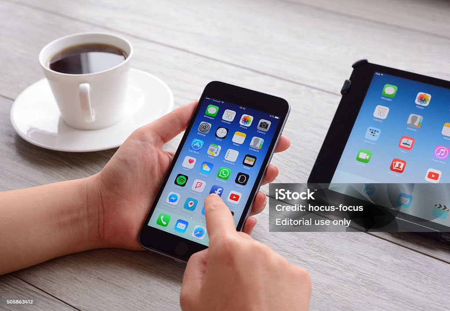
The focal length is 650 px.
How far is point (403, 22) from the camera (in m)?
0.75
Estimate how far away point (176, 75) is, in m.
0.67
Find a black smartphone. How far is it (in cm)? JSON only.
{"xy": [214, 166], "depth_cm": 49.8}
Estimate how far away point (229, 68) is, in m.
0.67
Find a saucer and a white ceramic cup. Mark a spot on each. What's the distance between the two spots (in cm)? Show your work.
Saucer: at (69, 139), depth ≈ 56.8 cm
White ceramic cup: at (88, 88), depth ≈ 54.4 cm
Offset across the image ≈ 4.8 cm
Depth offset = 56.8 - 54.4 = 2.4 cm
Distance = √(offset across the image² + depth offset²) = √(4.8² + 2.4²) = 5.4 cm
